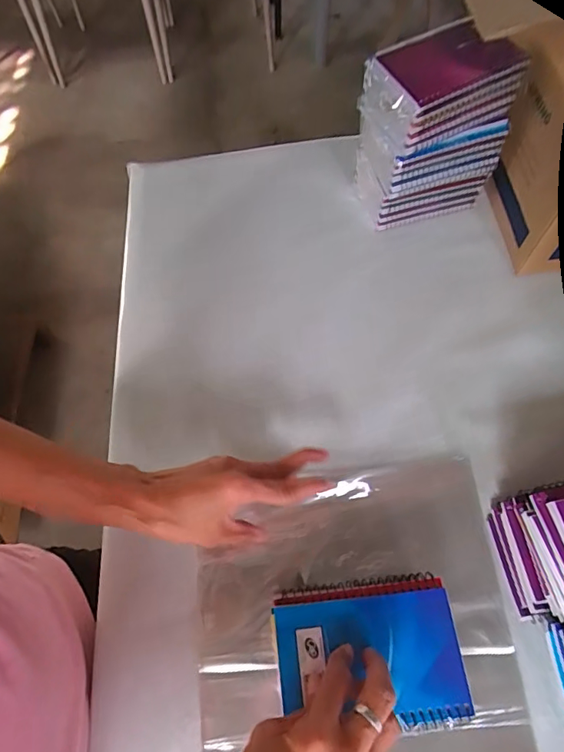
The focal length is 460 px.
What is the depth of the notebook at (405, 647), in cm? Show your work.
Edges: (276, 655), (462, 655)
Real size ≈ 13.3 cm
Size in the image = 462 - 276 = 186 px
Depth = focal length · real size / size in the image = 460 · 13.3 / 186 = 32.9 cm
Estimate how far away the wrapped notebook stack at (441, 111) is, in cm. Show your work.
Edges: (445, 24), (445, 214)
Real size ≈ 22.5 cm
Size in the image = 214 - 24 = 190 px
Depth = focal length · real size / size in the image = 460 · 22.5 / 190 = 54.5 cm
